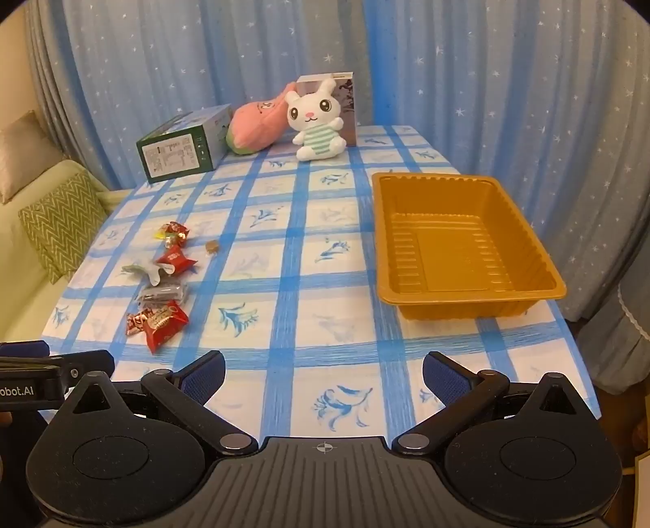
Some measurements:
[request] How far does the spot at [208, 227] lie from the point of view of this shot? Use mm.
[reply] 511 mm.
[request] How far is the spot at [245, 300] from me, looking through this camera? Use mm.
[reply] 383 mm.
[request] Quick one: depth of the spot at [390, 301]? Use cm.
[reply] 27.6 cm.
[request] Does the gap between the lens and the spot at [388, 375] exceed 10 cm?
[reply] Yes.
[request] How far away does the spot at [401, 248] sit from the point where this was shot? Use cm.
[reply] 42.2 cm.
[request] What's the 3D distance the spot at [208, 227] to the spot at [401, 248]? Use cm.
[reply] 33.2 cm.
